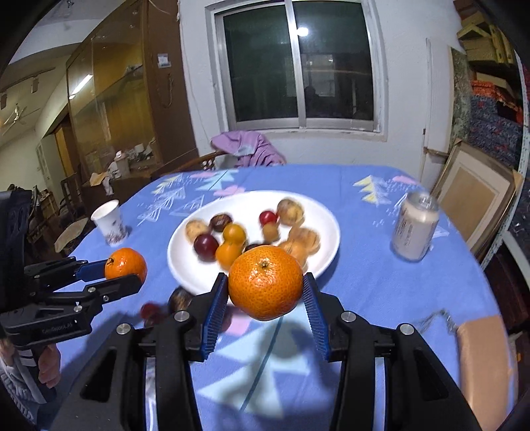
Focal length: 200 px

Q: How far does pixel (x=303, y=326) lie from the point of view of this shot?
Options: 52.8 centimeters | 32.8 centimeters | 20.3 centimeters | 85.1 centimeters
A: 20.3 centimeters
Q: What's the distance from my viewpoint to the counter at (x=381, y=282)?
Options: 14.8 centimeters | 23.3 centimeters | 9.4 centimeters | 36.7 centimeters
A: 23.3 centimeters
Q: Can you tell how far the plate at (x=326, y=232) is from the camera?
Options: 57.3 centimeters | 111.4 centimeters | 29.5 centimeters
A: 29.5 centimeters
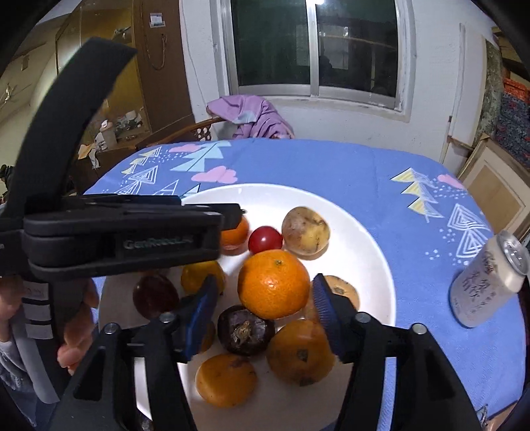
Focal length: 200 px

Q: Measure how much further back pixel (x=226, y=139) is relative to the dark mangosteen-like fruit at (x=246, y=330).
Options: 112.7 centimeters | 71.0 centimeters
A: 112.7 centimeters
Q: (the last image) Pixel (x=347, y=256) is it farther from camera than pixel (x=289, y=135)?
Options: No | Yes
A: No
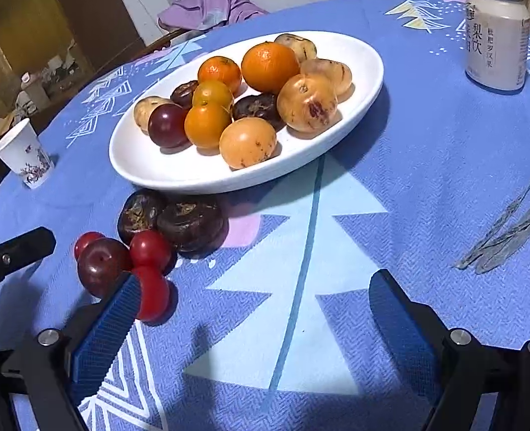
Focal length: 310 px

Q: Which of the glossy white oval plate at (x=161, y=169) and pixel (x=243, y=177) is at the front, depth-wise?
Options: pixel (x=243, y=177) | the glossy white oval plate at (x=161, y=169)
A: pixel (x=243, y=177)
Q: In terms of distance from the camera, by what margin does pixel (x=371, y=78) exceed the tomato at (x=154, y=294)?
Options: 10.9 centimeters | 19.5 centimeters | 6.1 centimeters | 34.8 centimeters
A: 6.1 centimeters
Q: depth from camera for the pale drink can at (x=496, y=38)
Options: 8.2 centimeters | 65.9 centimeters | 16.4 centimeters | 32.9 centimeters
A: 16.4 centimeters
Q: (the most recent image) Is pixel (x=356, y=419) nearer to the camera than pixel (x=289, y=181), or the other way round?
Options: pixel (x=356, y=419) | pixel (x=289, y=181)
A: pixel (x=356, y=419)
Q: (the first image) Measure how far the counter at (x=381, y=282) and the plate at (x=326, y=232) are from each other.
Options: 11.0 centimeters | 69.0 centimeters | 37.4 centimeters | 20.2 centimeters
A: 11.0 centimeters
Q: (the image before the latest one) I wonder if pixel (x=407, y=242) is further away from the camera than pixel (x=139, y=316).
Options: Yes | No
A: Yes
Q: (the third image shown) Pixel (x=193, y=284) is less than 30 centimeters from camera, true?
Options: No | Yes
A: Yes
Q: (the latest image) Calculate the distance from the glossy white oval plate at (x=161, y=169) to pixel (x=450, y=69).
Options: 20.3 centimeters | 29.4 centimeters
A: 29.4 centimeters
